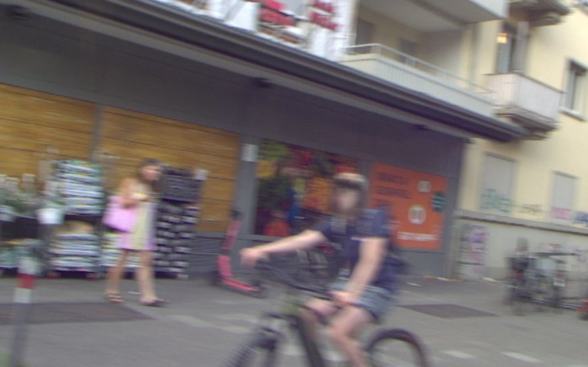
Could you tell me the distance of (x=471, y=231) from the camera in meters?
16.8

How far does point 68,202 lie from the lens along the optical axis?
29.8 ft

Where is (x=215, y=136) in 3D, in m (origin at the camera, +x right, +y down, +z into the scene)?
(-1.34, -0.78, 11.83)

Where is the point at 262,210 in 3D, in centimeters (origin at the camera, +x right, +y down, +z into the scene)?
(-58, 51, 1259)

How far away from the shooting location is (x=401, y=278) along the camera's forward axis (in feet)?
14.0

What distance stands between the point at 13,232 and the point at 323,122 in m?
6.25

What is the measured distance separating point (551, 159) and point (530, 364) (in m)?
13.8

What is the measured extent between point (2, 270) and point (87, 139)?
2333mm

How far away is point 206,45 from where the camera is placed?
380 inches

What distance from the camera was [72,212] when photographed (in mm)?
9198

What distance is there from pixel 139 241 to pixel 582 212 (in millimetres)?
17843

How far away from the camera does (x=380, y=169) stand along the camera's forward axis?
14.7m

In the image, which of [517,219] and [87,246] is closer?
[87,246]

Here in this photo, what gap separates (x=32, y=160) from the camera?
9.83 meters

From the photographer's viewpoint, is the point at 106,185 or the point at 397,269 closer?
the point at 397,269

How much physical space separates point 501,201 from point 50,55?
12677 mm

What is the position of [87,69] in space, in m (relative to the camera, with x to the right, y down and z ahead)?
(-3.02, -1.61, 10.24)

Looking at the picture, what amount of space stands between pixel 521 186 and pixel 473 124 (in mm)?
5817

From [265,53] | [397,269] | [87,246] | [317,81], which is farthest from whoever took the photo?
[317,81]

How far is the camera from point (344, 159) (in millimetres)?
13928

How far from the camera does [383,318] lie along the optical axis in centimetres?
425

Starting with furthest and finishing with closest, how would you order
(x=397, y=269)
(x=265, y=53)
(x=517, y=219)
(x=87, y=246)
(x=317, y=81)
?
(x=517, y=219), (x=317, y=81), (x=265, y=53), (x=87, y=246), (x=397, y=269)

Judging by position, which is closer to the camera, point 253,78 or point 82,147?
point 82,147
